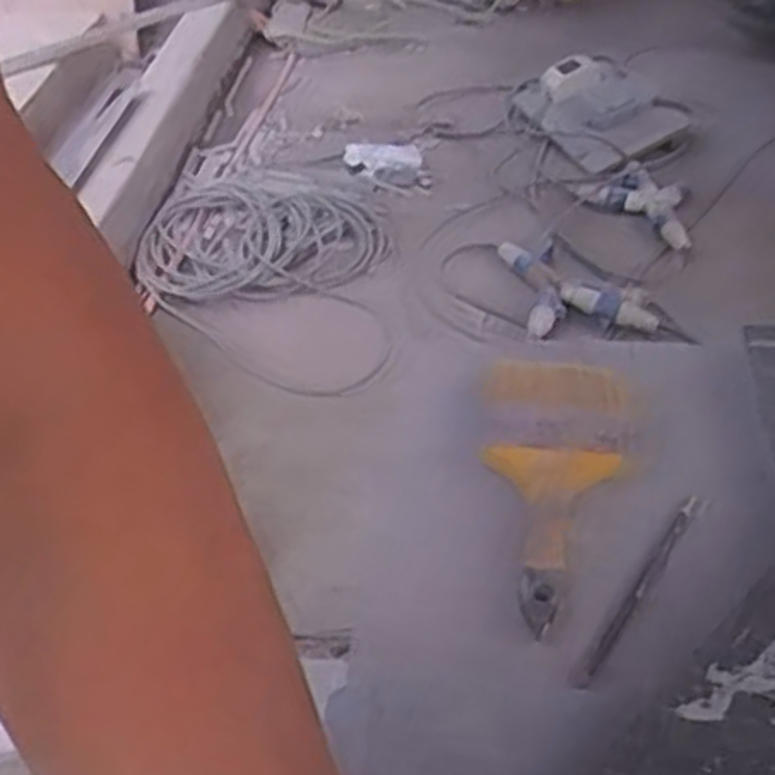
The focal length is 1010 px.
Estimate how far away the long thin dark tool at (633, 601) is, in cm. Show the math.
Edge pixels: (699, 496), (577, 687)
Physical span across the line of sight ≈ 13.7 cm
Span in the image = √((699 - 577)² + (687 - 496)²) = 227 px
Distance = focal length · physical span / span in the image = 1010 · 13.7 / 227 = 61.0 cm
